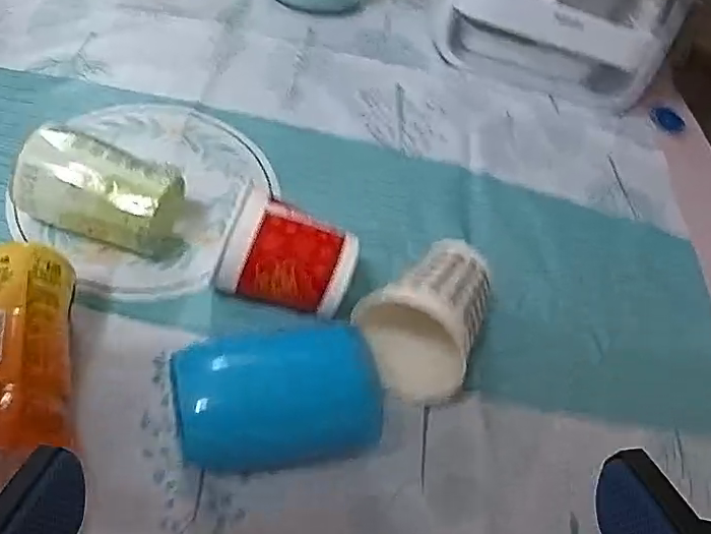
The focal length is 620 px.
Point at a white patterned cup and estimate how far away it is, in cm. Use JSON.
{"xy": [428, 333], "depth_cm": 36.9}
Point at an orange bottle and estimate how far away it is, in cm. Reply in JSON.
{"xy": [14, 358], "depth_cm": 28.2}
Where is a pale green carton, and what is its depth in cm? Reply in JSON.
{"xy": [101, 190], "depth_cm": 37.5}
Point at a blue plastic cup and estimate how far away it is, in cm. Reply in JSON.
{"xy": [278, 399], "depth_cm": 31.2}
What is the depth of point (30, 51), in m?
0.54
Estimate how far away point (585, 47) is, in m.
0.61
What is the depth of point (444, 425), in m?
0.38
